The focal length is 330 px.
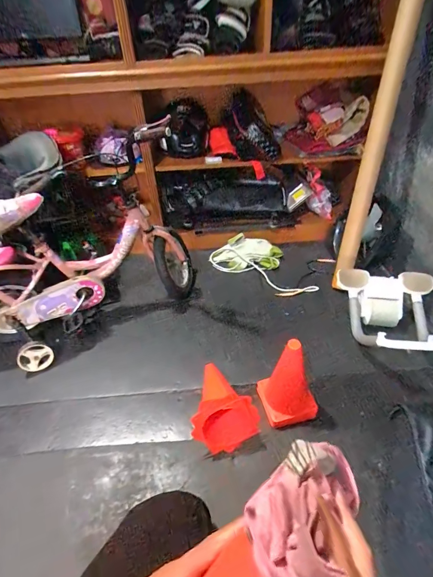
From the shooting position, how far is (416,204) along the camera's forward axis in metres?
1.142

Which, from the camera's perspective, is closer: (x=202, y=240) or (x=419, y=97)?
(x=419, y=97)

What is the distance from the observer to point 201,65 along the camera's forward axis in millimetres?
1255

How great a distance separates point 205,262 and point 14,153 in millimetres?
936

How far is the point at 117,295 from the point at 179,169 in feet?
2.046

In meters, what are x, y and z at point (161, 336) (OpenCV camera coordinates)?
(-0.200, 0.176, 1.185)

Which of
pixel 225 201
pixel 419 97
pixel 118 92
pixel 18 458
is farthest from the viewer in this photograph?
pixel 225 201

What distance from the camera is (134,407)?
99.5 centimetres

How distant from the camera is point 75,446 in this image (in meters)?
0.911

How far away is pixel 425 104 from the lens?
3.462 ft

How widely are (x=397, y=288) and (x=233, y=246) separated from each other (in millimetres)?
752

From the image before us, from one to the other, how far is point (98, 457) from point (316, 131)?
1.483 metres

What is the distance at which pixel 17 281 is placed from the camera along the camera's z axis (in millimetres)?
1070

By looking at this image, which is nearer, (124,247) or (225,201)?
(124,247)

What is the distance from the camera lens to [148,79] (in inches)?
47.49

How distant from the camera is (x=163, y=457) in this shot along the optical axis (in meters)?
0.875

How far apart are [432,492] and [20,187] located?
1345mm

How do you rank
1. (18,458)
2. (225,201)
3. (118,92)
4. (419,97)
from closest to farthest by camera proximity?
1. (18,458)
2. (419,97)
3. (118,92)
4. (225,201)

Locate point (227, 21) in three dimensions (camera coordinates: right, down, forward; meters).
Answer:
(0.040, -1.017, 1.242)

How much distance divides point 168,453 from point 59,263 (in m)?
0.689

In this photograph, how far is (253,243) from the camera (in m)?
1.593

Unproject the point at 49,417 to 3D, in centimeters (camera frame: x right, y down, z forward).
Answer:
(-50.0, 38.8, 97.8)

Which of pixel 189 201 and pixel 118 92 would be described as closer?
pixel 118 92
